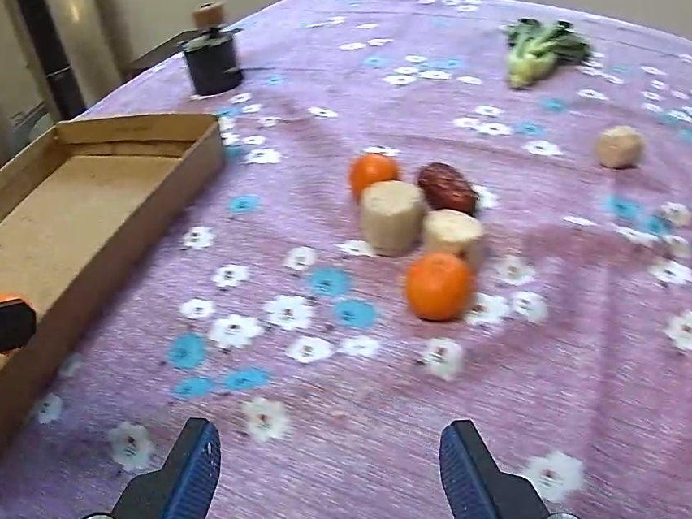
| the green leafy vegetable at (541, 47) to the smaller orange fruit at (437, 282) dist | 334 millimeters |
| the smaller orange fruit at (437, 282) grasp width | 33 millimeters |
| range to the smaller orange fruit at (437, 282) | 230 millimeters |
